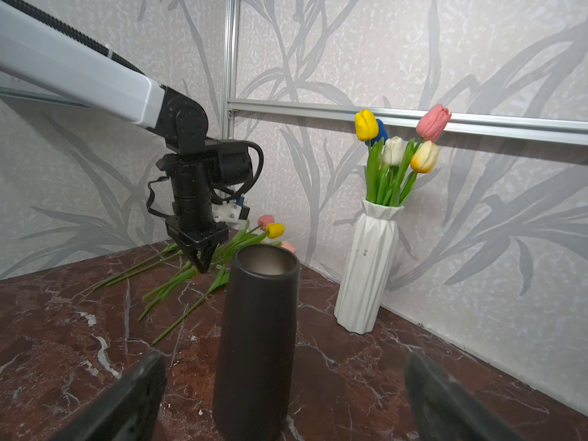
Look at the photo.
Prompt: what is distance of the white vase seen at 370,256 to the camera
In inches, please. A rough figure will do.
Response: It's 17 inches away.

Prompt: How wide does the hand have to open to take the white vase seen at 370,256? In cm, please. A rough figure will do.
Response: The white vase seen at 370,256: about 7 centimetres.

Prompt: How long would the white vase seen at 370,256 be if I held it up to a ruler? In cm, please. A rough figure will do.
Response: Best guess, 24 centimetres.

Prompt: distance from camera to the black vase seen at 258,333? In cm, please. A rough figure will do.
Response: Depth: 24 centimetres.

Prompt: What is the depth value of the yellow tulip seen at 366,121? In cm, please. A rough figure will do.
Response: Somewhere near 38 centimetres.

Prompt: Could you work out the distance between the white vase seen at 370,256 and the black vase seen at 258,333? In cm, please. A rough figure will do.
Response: It's about 27 centimetres.

